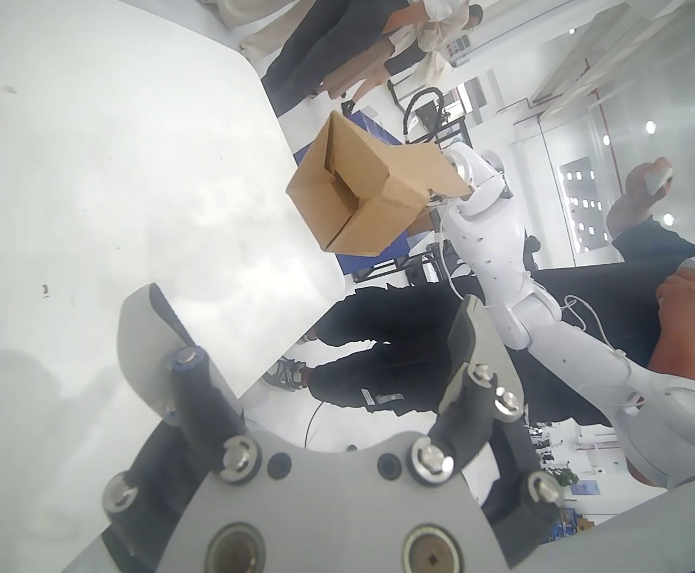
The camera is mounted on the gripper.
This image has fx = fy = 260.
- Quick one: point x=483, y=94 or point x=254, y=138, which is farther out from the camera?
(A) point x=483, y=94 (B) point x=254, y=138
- A
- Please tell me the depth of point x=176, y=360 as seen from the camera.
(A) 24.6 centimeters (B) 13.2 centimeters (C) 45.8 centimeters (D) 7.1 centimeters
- D
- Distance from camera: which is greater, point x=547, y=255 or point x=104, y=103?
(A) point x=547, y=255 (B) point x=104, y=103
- A
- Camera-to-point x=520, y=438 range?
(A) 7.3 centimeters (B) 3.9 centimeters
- A
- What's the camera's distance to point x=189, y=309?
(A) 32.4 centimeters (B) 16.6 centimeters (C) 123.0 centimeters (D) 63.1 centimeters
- A
